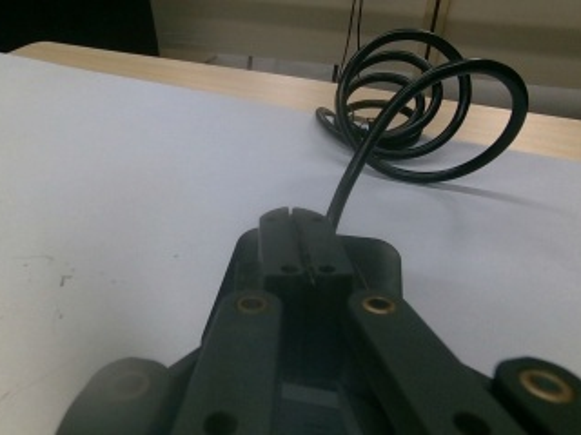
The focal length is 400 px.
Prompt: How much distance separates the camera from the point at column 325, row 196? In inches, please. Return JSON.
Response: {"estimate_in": 10.0}

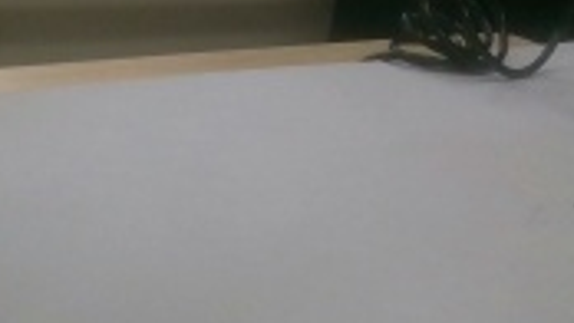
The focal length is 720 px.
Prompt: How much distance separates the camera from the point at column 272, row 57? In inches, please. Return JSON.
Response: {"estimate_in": 22.6}

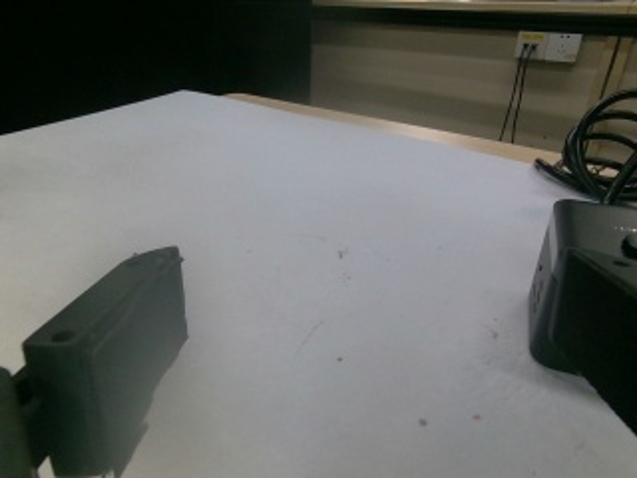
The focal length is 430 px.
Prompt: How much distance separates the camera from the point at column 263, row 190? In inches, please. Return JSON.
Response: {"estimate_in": 14.1}

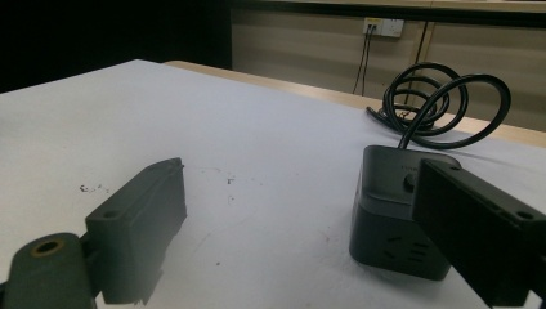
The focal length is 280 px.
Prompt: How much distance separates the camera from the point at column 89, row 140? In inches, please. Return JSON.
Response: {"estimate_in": 12.7}

